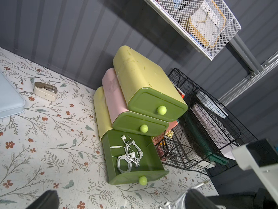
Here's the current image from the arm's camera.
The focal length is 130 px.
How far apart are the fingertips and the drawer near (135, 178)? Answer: 297 mm
